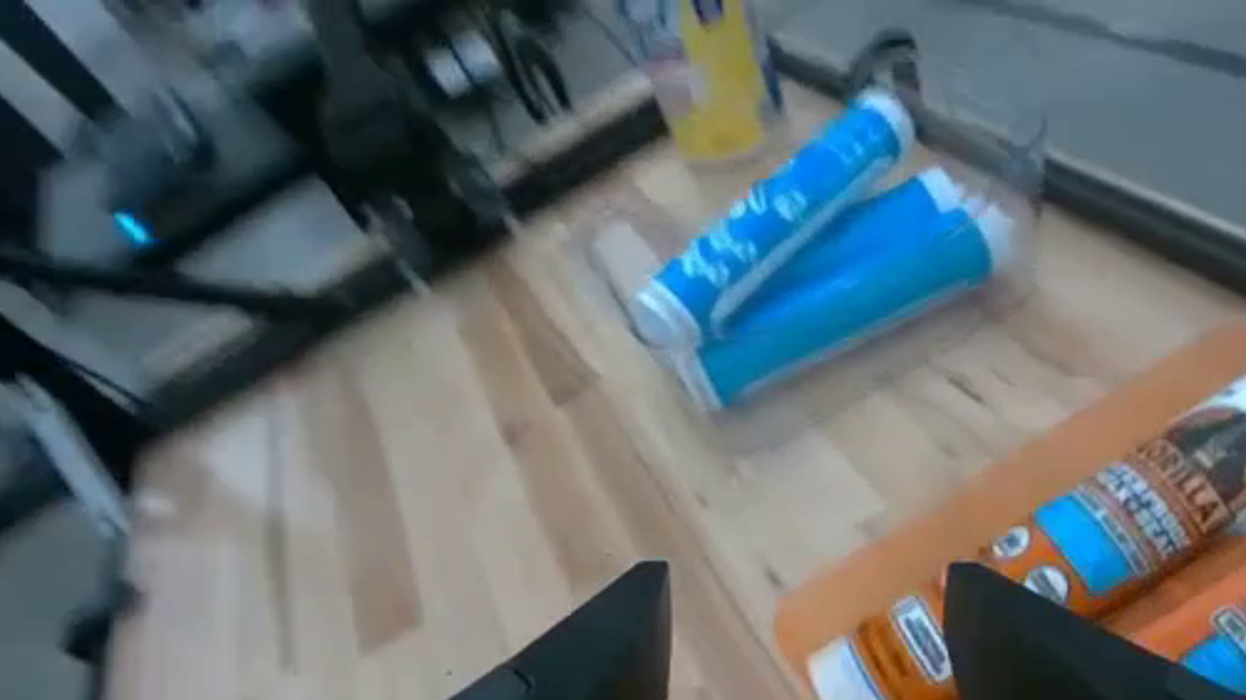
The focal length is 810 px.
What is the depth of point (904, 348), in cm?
50.7
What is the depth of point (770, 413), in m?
0.51
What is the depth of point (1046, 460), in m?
0.42
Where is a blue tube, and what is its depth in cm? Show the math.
Pixel: (683, 306)
Endpoints: (747, 195), (798, 250)
Size in pixels = √((798 - 747)² + (250 - 195)²) = 75 px
Real size ≈ 4.5 cm
Depth = focal length · real size / size in pixels = 810 · 4.5 / 75 = 48.6 cm
